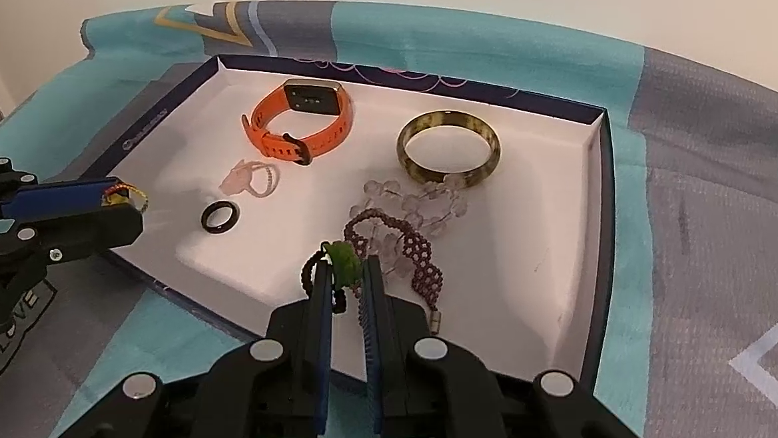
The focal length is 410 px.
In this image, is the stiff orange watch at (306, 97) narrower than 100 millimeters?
Yep
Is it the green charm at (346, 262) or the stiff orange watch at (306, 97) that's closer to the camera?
The green charm
